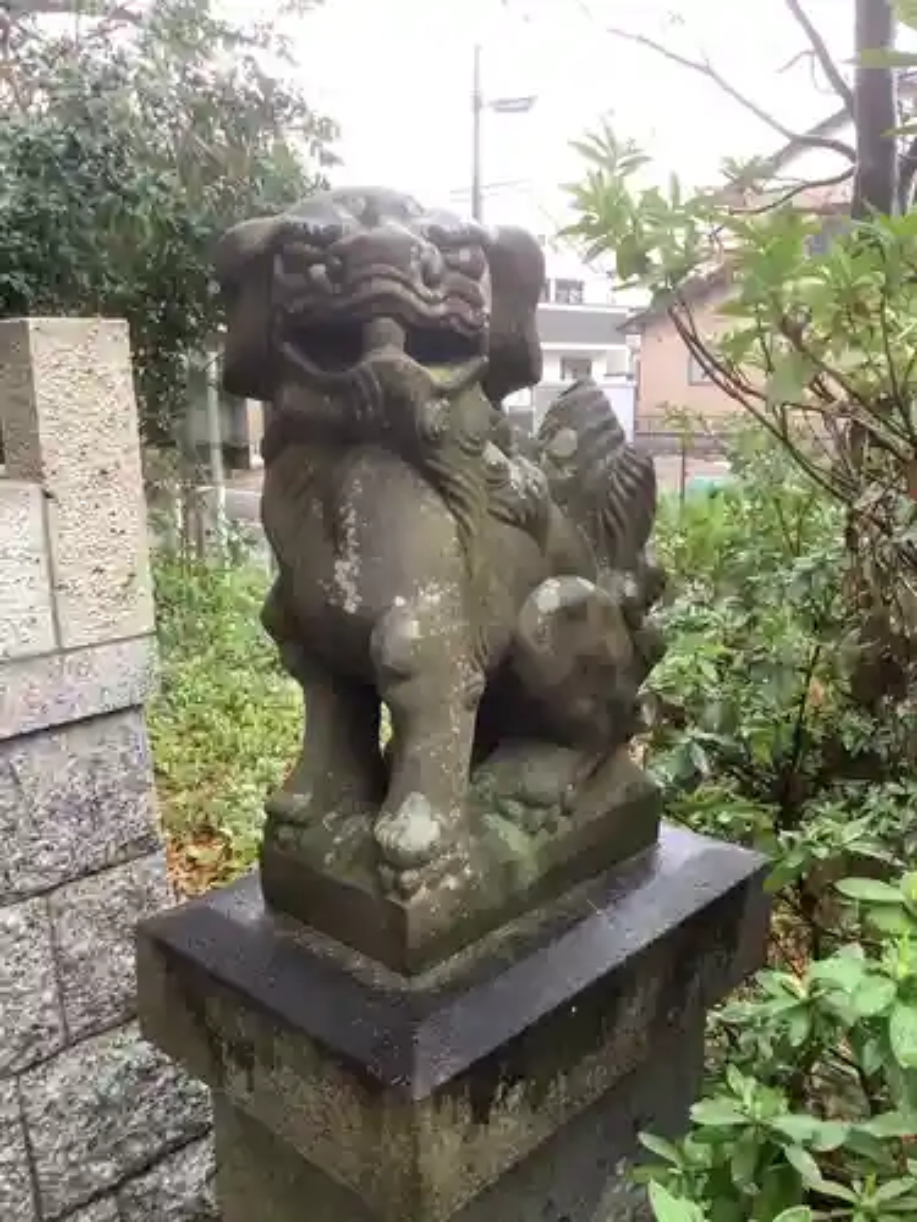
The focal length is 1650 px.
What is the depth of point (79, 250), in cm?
574.6
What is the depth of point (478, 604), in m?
3.34
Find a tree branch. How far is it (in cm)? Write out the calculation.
Location: (734, 94)
Opposite edges: (607, 28), (854, 160)
Apparent size = sqrt((854 - 607)^2 + (160 - 28)^2) = 280 px
True size ≈ 81.7 cm
Distance = focal length * true size / apparent size = 1650 * 81.7 / 280 = 481.4 cm
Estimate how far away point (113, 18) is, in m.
6.39
